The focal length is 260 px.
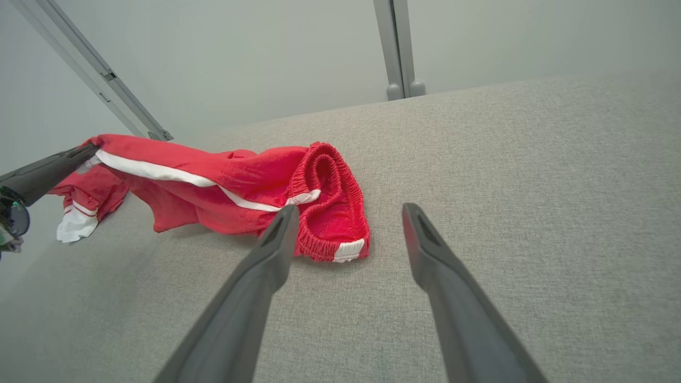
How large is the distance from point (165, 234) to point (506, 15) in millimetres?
792

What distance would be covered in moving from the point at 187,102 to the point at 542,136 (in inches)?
43.32

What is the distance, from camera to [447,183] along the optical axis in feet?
0.88

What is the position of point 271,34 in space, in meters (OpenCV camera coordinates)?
(-0.196, -0.442, 0.733)

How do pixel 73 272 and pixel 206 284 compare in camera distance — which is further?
pixel 73 272

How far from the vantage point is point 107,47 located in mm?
860

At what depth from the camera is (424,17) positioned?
616mm

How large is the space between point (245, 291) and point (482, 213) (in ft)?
0.74

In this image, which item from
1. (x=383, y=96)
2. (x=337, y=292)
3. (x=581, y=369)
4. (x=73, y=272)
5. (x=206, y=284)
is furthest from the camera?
(x=383, y=96)

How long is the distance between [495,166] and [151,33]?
103.9 centimetres

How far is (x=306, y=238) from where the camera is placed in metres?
0.22

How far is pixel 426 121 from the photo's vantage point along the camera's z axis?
359mm

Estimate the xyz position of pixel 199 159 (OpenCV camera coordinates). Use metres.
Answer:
(-0.139, -0.031, 0.257)

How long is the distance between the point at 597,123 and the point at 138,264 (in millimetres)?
566

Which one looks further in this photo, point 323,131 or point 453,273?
point 323,131

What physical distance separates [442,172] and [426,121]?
110 mm

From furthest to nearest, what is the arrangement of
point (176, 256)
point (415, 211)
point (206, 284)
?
point (176, 256) > point (206, 284) > point (415, 211)

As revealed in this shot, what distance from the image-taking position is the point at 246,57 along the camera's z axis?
79.7 cm

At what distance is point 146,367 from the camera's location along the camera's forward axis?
0.24 metres

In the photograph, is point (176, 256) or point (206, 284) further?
point (176, 256)

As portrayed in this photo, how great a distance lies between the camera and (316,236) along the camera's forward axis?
9.49 inches

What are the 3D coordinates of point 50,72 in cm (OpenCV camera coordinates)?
(-86.7, -35.4, 72.9)

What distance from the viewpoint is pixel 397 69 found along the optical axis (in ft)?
2.39
